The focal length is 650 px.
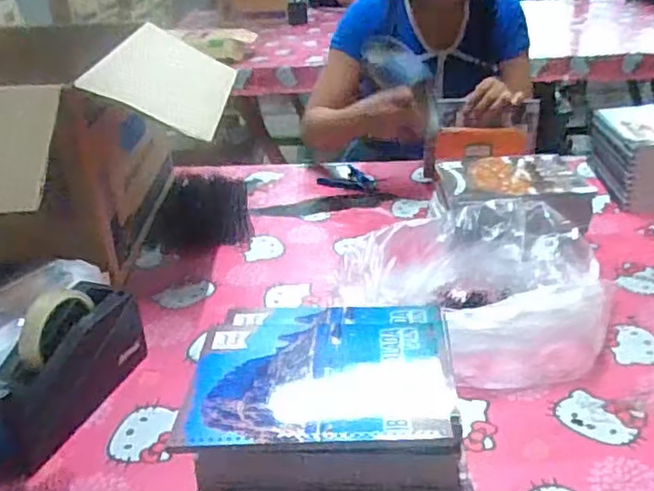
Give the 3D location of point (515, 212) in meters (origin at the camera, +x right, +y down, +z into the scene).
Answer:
(0.247, -0.043, 0.837)

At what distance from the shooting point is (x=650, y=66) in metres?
2.209

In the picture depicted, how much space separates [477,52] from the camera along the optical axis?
1.346 meters

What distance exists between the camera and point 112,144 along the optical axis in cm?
94.0

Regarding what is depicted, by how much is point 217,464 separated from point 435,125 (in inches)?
32.30

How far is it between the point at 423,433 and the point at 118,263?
0.611 metres

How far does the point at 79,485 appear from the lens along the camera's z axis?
0.621 meters

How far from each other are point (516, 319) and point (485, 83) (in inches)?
23.82

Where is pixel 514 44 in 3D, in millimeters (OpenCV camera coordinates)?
(412, -441, 1404)

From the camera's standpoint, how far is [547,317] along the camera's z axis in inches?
27.32

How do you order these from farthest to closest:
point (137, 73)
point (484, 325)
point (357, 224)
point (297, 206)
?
point (297, 206) → point (357, 224) → point (137, 73) → point (484, 325)

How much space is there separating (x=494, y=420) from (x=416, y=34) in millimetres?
909

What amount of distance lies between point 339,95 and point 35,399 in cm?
89.8

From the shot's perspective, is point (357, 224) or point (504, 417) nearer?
point (504, 417)

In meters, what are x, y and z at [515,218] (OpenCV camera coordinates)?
(0.246, -0.035, 0.835)

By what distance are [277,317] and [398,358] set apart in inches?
5.03

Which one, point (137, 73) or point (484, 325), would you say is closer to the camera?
point (484, 325)

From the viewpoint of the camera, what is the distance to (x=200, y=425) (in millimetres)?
466

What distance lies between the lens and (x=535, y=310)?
2.277 feet

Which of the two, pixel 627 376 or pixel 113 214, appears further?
pixel 113 214

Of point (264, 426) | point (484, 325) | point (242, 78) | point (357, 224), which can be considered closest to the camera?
point (264, 426)

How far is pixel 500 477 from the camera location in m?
0.601

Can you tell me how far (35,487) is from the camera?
24.36 inches
